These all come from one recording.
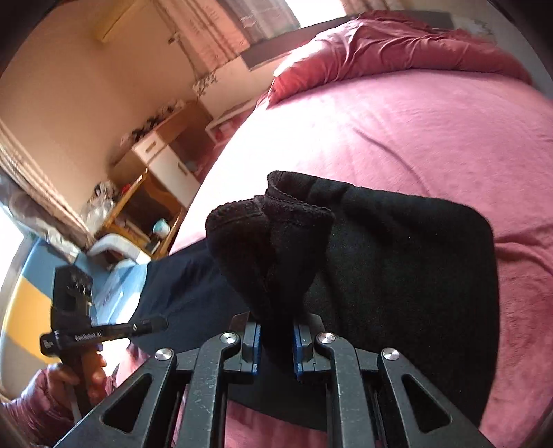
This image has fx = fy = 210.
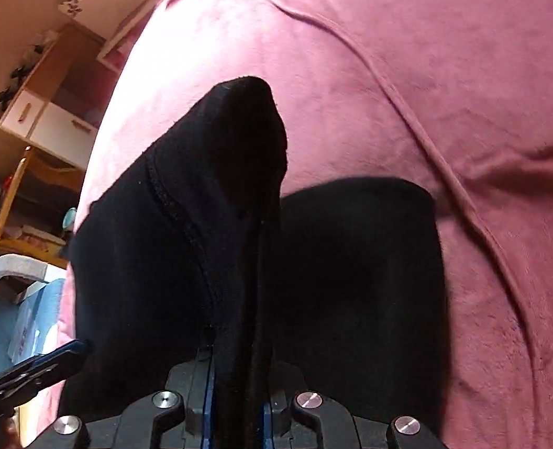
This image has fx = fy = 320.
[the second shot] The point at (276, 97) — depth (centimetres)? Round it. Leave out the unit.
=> 27
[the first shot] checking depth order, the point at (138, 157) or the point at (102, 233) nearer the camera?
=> point at (102, 233)
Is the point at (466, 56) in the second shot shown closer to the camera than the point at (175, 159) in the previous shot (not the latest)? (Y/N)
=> Y
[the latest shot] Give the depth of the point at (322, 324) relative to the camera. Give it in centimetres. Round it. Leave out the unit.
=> 16
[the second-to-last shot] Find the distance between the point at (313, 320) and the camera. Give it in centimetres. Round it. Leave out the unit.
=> 9
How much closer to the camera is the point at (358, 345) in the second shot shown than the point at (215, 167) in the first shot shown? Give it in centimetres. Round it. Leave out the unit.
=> 55
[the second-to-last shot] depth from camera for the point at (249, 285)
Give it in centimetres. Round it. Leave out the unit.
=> 8
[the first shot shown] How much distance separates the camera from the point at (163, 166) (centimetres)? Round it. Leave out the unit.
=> 139
